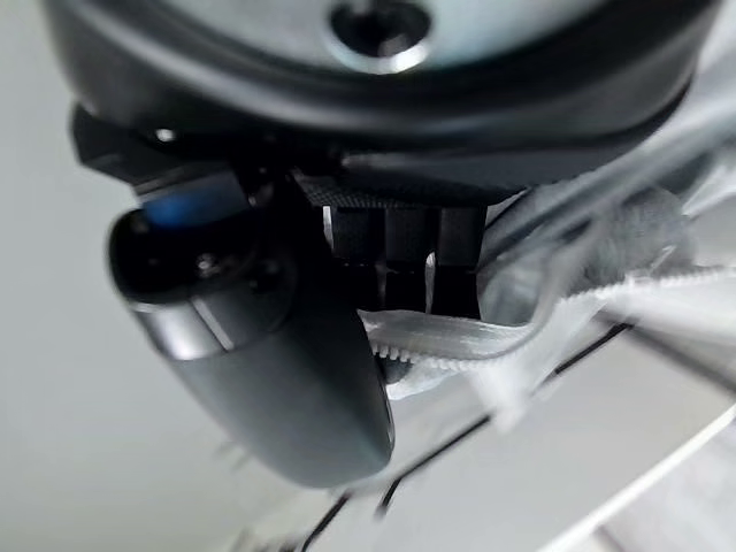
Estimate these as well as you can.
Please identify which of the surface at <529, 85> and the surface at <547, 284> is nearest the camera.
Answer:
surface at <529, 85>
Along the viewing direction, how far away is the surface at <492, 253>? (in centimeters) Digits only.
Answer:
14.1
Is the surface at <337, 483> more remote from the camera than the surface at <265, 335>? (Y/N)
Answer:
Y
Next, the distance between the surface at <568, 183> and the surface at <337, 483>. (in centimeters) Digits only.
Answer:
12.9
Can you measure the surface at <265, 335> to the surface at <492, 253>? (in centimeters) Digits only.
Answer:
10.8
